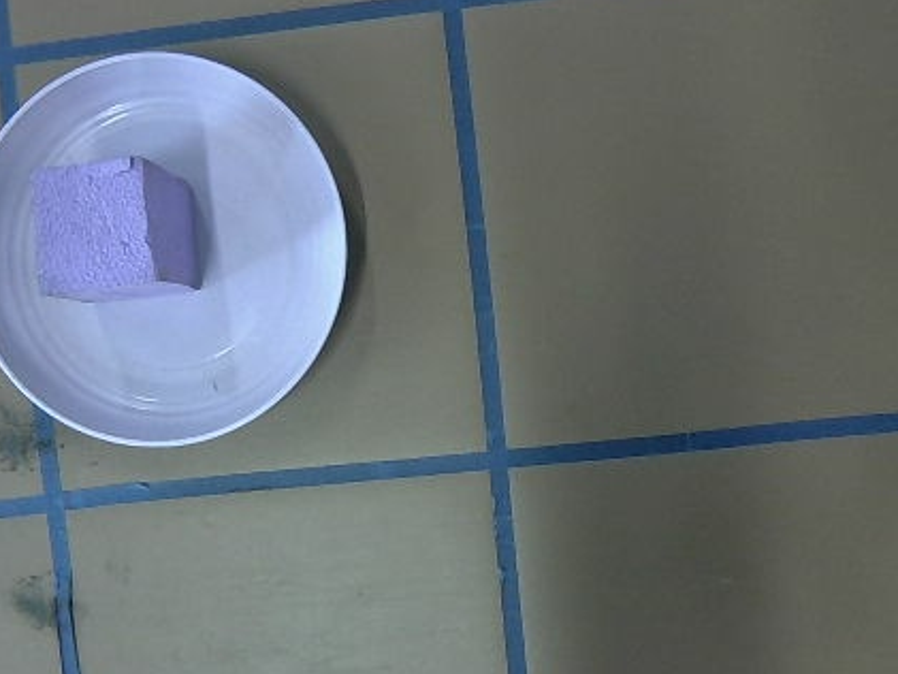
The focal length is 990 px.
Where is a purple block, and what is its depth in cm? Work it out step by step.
Pixel: (111, 218)
Edges: (36, 235), (192, 222)
Size in pixels = √((192 - 36)² + (235 - 222)²) = 157 px
Actual size ≈ 7.6 cm
Depth = focal length × actual size / size in pixels = 990 × 7.6 / 157 = 47.9 cm
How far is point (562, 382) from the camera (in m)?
0.512
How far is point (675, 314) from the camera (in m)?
0.506
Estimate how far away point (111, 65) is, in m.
0.500
